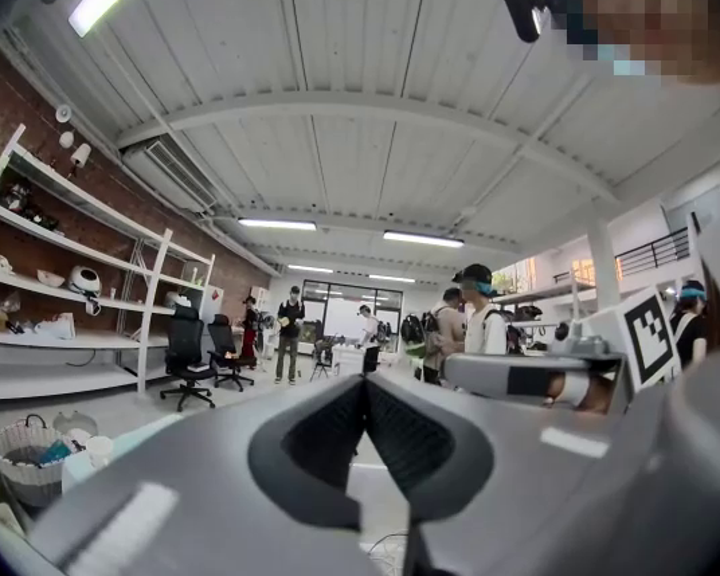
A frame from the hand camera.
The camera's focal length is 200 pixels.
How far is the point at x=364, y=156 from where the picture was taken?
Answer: 71.1 in
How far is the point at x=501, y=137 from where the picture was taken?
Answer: 44.3 in
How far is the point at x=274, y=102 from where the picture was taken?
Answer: 42.4 in
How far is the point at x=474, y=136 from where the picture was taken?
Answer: 46.5 in
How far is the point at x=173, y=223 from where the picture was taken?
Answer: 94.6 in
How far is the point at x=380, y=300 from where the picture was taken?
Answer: 209.5 in
